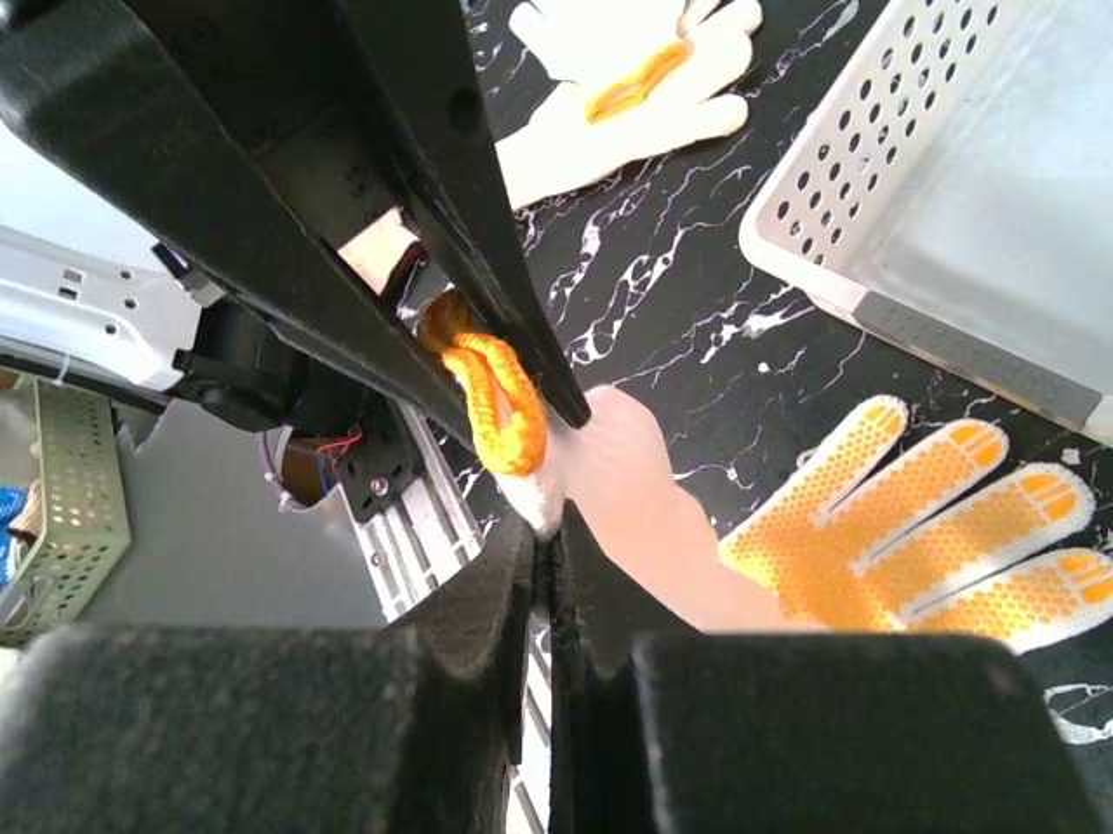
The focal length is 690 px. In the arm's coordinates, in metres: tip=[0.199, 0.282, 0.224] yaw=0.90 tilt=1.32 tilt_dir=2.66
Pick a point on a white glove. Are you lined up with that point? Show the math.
White glove: at (588, 42)
Going straight down, the gripper lands at: (813, 612)
Error right in the picture ~ -0.094 m
Error up in the picture ~ 0.399 m
Picture right, in the arm's axes = (cos(yaw), sin(yaw)) = (cos(0.90), sin(0.90)) = (0.622, 0.783)
Picture up, in the arm's axes = (-sin(yaw), cos(yaw)) = (-0.783, 0.622)
Move = error right * picture right + error up * picture up = -0.094 * (0.622, 0.783) + 0.399 * (-0.783, 0.622) = (-0.371, 0.175) m
Goal = tip + move = (0.199, 0.282) + (-0.371, 0.175) = (-0.172, 0.457) m
Length of the move = sqrt((-0.371)**2 + 0.175**2) = 0.410 m
Lined up (within 0.02 m)? 0.410 >= 0.02, so no
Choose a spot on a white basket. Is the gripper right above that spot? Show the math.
White basket: at (933, 204)
Going straight down, the gripper lands at: (813, 612)
Error right in the picture ~ 0.084 m
Error up in the picture ~ 0.183 m
Picture right, in the arm's axes = (cos(yaw), sin(yaw)) = (cos(0.90), sin(0.90)) = (0.622, 0.783)
Picture up, in the arm's axes = (-sin(yaw), cos(yaw)) = (-0.783, 0.622)
Move = error right * picture right + error up * picture up = 0.084 * (0.622, 0.783) + 0.183 * (-0.783, 0.622) = (-0.091, 0.180) m
Goal = tip + move = (0.199, 0.282) + (-0.091, 0.180) = (0.108, 0.462) m
Length of the move = sqrt((-0.091)**2 + 0.180**2) = 0.202 m
Lined up (within 0.02 m)? 0.202 >= 0.02, so no
